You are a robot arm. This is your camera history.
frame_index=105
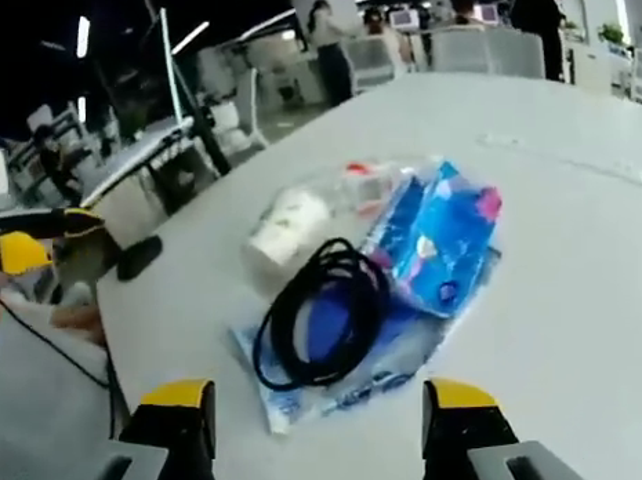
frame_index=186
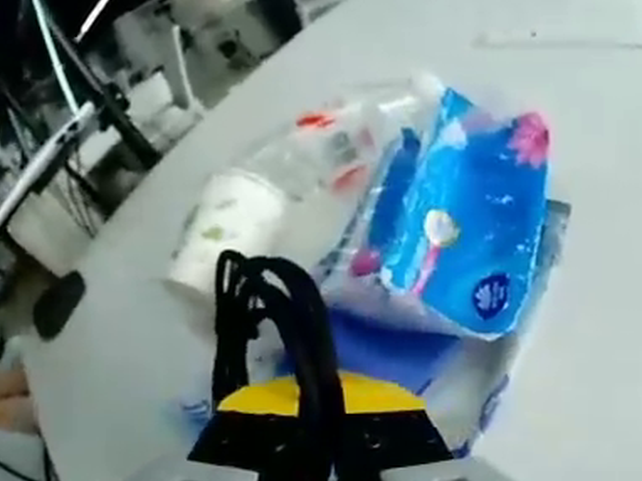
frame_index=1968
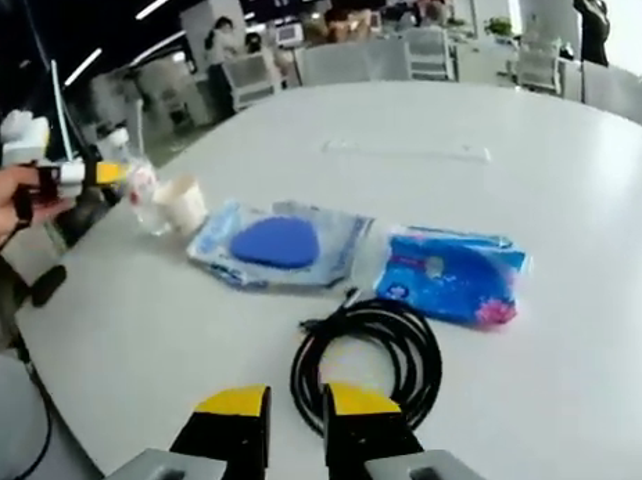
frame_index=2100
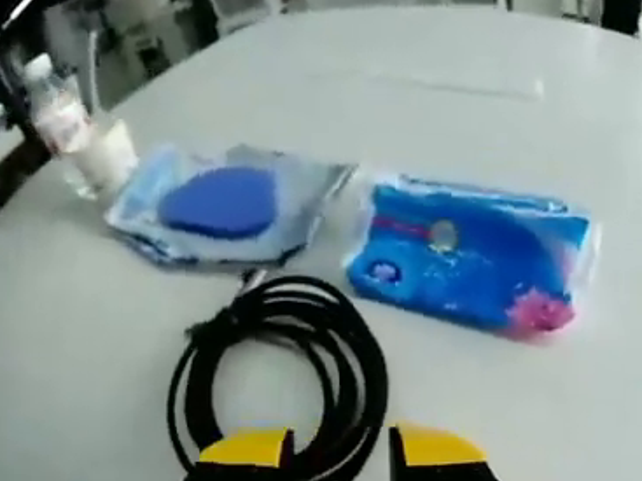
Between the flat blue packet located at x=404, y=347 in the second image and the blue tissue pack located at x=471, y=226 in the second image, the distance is 0.064 m.
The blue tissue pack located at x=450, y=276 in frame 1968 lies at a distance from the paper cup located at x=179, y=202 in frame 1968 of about 0.301 m.
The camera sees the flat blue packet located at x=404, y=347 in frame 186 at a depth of 0.154 m.
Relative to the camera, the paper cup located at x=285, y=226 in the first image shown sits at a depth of 0.271 m.
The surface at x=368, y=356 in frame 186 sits 0.158 m from the camera.
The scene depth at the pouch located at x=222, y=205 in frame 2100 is 0.276 m.
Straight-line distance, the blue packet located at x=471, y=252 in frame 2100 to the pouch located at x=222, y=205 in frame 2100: 0.181 m.
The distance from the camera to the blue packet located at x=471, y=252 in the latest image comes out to 0.201 m.
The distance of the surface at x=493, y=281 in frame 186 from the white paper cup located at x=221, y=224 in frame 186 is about 0.152 m.
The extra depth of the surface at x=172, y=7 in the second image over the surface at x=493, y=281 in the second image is 3.373 m.
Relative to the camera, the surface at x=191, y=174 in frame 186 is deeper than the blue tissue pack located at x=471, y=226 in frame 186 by 0.267 m.
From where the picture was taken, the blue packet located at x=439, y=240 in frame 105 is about 0.225 m away.
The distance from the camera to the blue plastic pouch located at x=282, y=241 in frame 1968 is 0.322 m.
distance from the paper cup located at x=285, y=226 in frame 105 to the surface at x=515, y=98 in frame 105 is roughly 0.646 m
